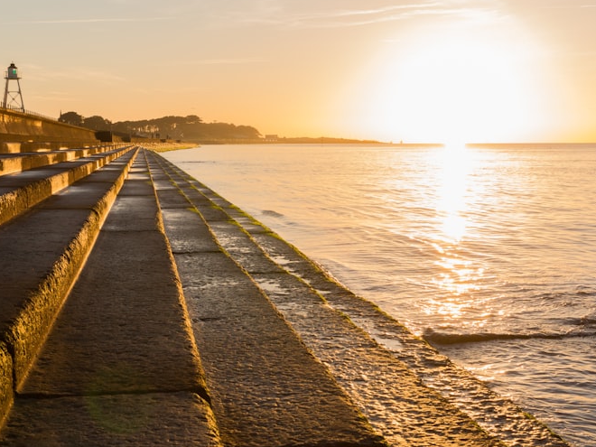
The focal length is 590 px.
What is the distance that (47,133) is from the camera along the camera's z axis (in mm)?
25099

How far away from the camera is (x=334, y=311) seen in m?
4.41

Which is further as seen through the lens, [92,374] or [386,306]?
[386,306]

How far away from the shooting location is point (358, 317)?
477 centimetres

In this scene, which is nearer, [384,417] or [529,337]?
[384,417]

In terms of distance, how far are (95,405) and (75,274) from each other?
1652 mm

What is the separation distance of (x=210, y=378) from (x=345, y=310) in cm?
263

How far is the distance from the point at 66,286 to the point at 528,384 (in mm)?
3011

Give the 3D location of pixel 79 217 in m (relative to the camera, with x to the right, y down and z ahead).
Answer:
(-1.56, -0.04, 4.36)

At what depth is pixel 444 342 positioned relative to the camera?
16.4ft

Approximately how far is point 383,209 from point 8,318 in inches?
642

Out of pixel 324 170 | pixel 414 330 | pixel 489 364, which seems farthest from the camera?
pixel 324 170

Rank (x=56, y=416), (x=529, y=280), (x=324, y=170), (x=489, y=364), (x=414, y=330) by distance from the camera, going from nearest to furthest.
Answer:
(x=56, y=416), (x=489, y=364), (x=414, y=330), (x=529, y=280), (x=324, y=170)

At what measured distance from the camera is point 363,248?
1059 centimetres

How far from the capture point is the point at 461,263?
9.00 meters

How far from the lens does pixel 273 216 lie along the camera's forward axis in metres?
16.3

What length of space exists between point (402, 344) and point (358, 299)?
4.45ft

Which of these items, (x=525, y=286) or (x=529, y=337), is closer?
(x=529, y=337)

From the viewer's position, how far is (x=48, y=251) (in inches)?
121

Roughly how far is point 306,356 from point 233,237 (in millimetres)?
5679

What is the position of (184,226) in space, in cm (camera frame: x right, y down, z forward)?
(-151, 4, 804)

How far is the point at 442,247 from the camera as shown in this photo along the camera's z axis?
10.5 metres

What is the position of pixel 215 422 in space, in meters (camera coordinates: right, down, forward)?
(-0.26, 0.62, 1.86)
